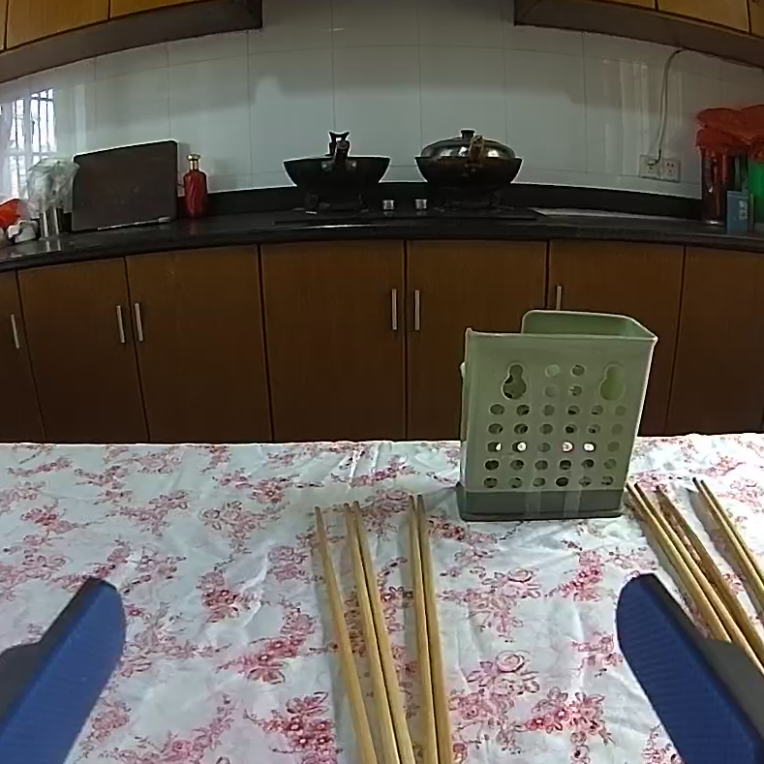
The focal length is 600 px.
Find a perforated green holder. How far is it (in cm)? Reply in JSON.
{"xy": [557, 393], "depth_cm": 39.5}
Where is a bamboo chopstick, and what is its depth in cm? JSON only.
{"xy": [330, 576], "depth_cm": 37.1}
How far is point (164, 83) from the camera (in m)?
1.823
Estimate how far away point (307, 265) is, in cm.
151.1
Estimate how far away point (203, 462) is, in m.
0.531
